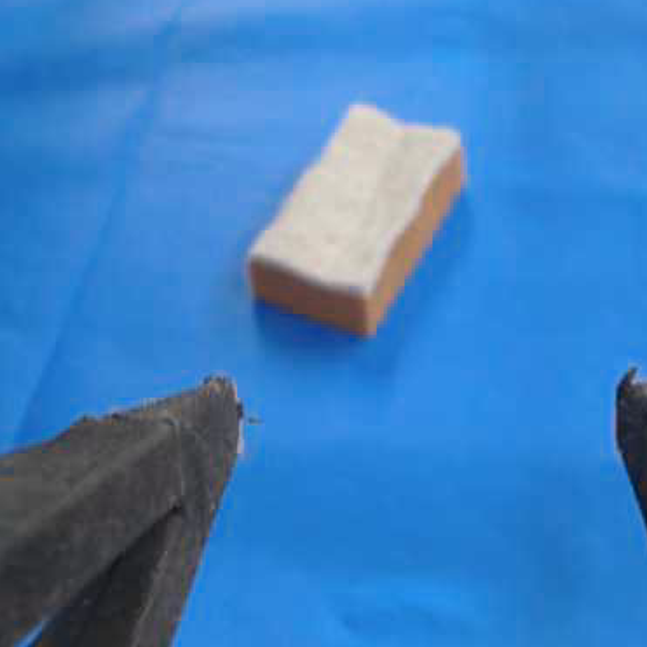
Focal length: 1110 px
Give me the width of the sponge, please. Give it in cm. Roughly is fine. 6 cm
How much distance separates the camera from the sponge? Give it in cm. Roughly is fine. 45 cm
